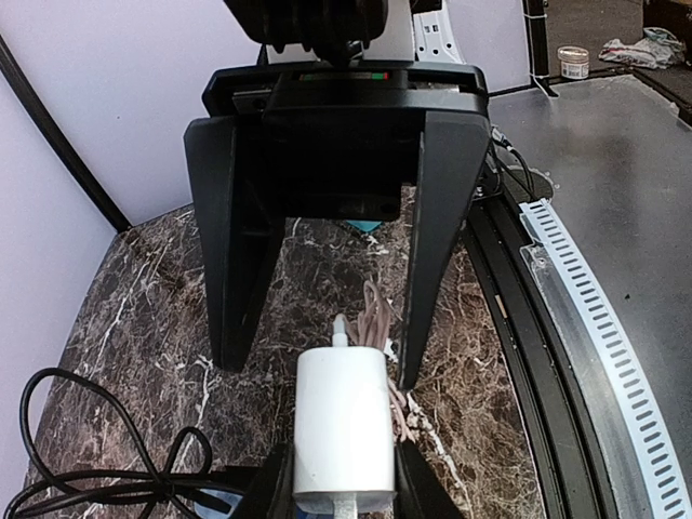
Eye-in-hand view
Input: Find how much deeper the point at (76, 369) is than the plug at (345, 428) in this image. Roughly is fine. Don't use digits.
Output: four hundred twenty millimetres
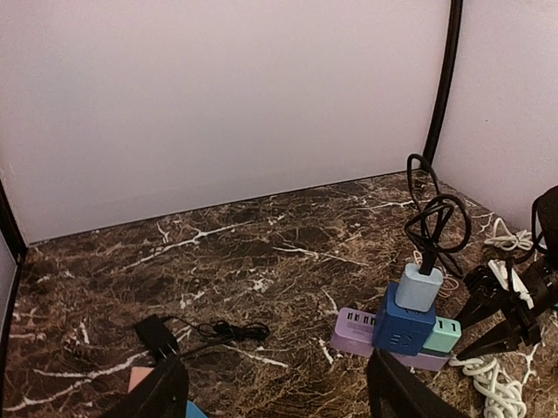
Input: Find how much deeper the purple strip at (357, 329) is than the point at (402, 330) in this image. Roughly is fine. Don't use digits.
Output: fifty-three millimetres
